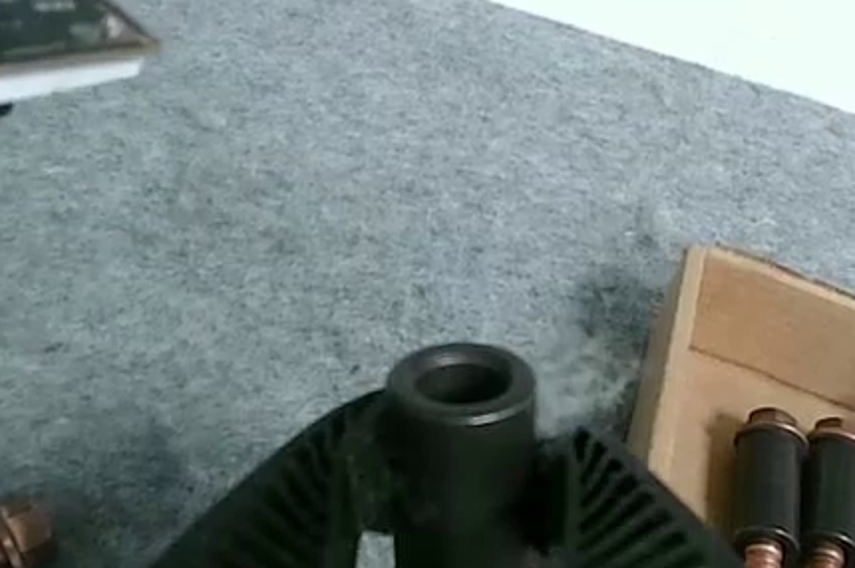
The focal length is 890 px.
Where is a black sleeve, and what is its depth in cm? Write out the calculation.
Position in the image: (458, 487)
Opposite edges: (374, 486), (532, 499)
Size in pixels = sqrt((532 - 374)^2 + (499 - 486)^2) = 159 px
True size: about 2.1 cm
Distance from the camera = focal length * true size / size in pixels = 890 * 2.1 / 159 = 11.8 cm
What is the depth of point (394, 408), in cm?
11.4
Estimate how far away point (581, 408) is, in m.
0.26
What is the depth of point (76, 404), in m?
0.22
